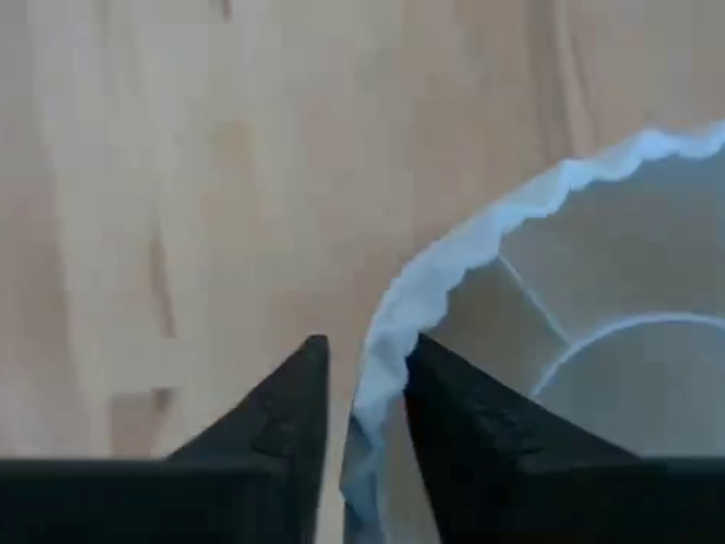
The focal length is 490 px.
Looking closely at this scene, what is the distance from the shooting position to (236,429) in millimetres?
62

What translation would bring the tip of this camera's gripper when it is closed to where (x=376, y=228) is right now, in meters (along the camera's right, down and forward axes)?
(0.003, -0.035, 0.087)

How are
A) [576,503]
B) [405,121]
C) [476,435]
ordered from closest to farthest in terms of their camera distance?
[576,503] < [476,435] < [405,121]

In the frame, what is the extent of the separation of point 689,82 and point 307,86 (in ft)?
0.480

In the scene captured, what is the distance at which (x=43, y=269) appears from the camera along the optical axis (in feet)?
0.660

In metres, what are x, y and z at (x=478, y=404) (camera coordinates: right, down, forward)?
(0.017, 0.019, 0.073)

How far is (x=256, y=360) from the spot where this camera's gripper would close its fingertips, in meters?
0.101

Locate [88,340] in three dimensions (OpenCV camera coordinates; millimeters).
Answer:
(-117, 29, 200)

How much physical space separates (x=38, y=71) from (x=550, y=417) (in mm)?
238

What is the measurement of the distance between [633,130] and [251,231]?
15.4 centimetres

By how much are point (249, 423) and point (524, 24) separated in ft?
0.631

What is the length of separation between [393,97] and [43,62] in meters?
0.153

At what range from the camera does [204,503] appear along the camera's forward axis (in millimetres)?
34

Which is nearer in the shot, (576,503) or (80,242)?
(576,503)

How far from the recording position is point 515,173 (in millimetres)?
195

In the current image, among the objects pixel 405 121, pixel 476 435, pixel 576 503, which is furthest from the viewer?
pixel 405 121

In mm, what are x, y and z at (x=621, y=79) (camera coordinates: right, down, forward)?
(99, -74, 193)

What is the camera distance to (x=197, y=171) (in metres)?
0.199

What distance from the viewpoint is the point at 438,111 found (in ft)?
0.643

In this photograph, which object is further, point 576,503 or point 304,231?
point 304,231

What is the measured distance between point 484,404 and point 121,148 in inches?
7.45

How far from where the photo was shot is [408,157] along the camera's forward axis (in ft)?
0.644

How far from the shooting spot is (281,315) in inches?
7.77

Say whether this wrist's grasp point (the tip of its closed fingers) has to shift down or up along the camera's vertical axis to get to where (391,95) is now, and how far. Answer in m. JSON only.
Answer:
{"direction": "up", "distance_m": 0.089}

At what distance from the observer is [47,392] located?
20.0 cm

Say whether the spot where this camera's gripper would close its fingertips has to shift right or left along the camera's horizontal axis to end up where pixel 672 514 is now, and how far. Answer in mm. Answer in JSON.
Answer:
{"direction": "right", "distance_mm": 21}

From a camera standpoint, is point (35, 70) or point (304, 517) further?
point (35, 70)
